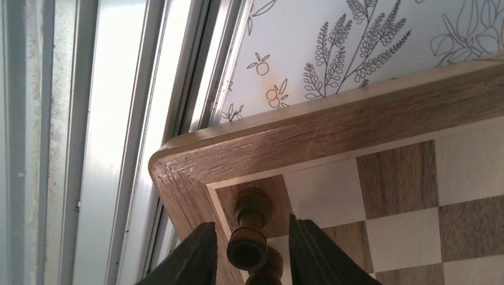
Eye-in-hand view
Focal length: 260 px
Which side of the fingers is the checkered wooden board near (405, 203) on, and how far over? right: 2.4 in
